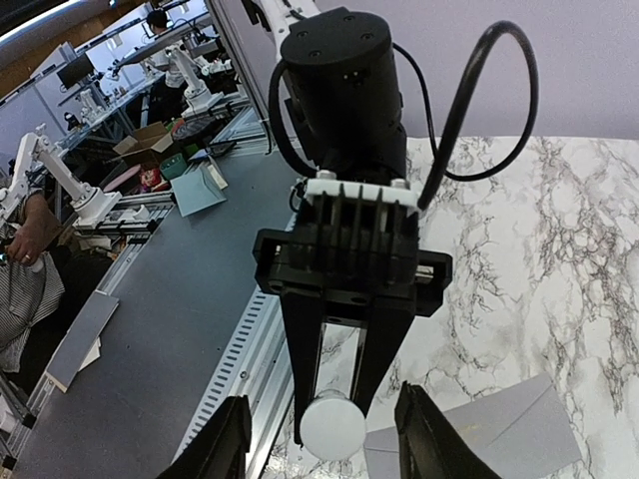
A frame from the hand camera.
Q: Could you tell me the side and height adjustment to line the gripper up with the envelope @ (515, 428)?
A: 21.1 cm to the right, 21.1 cm down
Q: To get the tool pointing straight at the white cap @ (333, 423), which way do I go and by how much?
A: 0.6 cm to the right, 0.5 cm down
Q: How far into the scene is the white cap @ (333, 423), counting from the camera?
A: roughly 9.4 cm
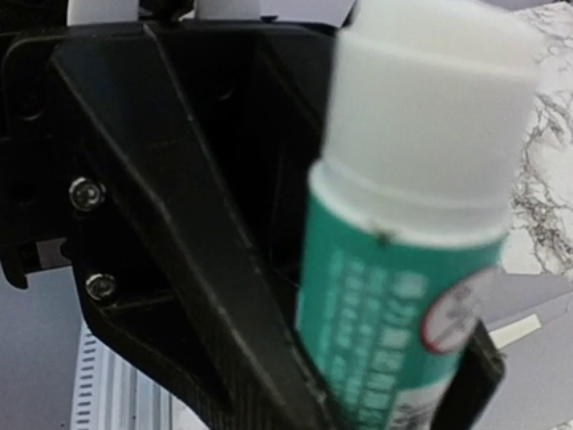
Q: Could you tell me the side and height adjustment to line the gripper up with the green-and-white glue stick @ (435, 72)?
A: 0.7 cm to the right, 8.1 cm up
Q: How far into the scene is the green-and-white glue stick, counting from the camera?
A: roughly 3.2 cm
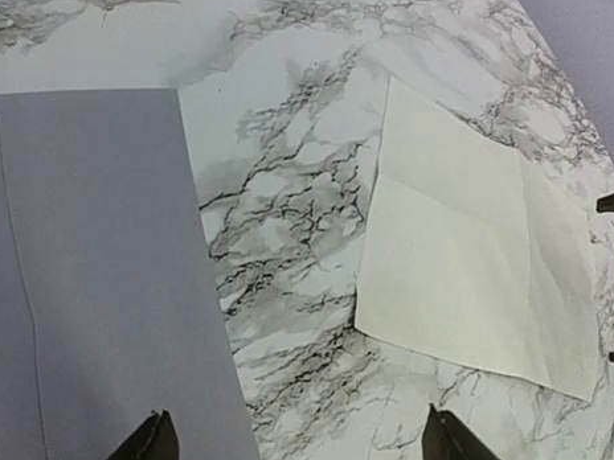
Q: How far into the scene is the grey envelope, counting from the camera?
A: roughly 15.9 cm
